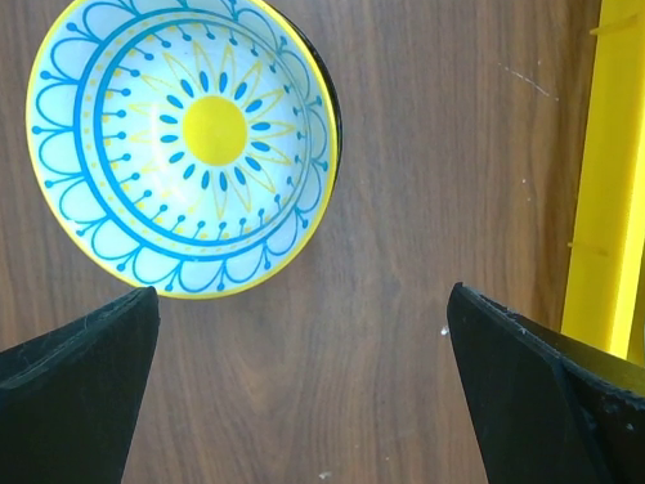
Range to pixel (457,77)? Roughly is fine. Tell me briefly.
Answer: Pixel (457,77) lies at roughly 30 cm from the camera.
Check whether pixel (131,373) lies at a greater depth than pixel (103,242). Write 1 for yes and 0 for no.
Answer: 0
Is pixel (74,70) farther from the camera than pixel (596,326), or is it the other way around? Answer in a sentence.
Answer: Of pixel (74,70) and pixel (596,326), the more distant from the viewpoint is pixel (596,326).
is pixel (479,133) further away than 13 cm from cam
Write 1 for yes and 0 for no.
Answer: 1
